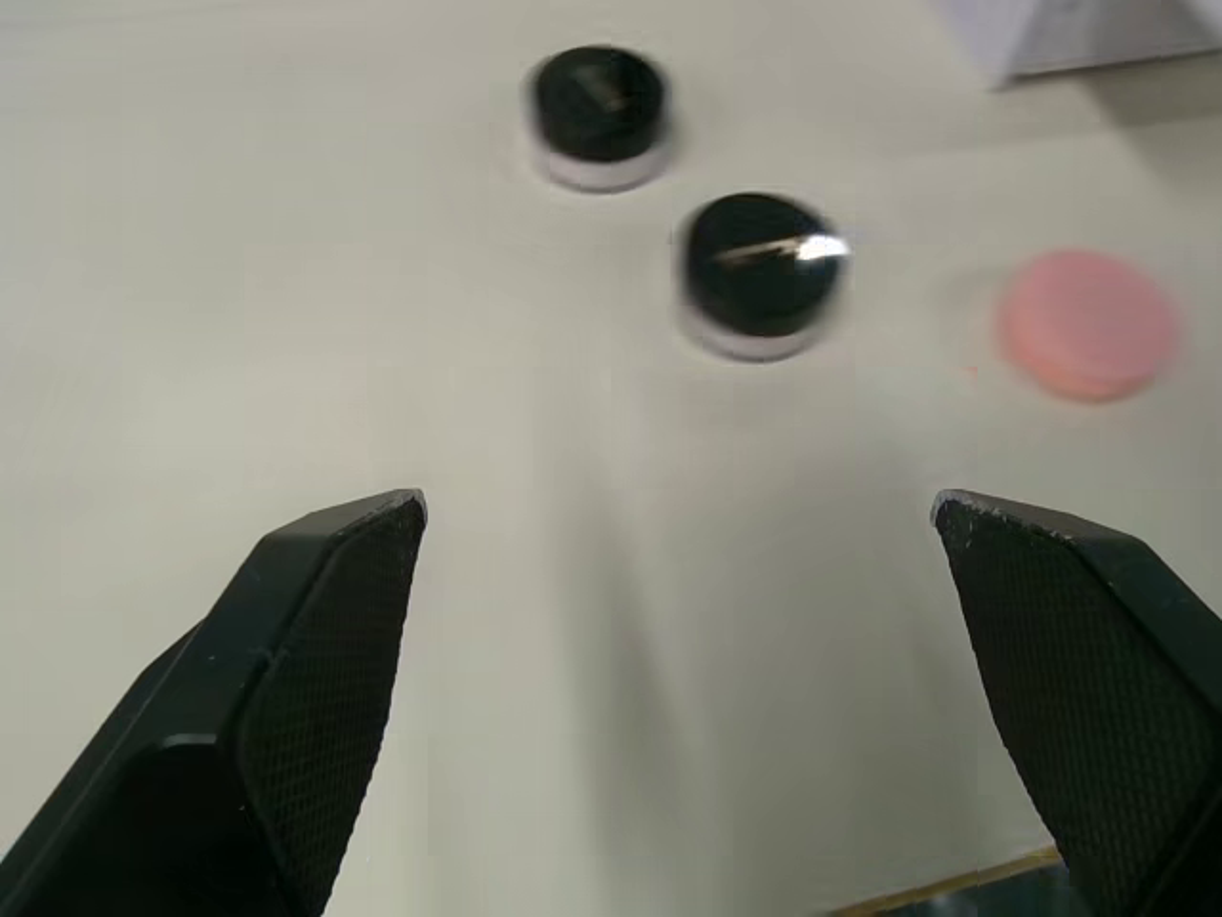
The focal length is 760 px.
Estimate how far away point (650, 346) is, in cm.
24.4
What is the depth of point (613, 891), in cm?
17.0
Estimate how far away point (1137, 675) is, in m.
0.063
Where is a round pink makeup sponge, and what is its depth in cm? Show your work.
Location: (1089, 323)
Edge pixels: (1029, 266), (1146, 383)
Size in the image = √((1146 - 1029)² + (383 - 266)²) = 165 px
True size ≈ 5.1 cm
Depth = focal length × true size / size in the image = 760 × 5.1 / 165 = 23.5 cm
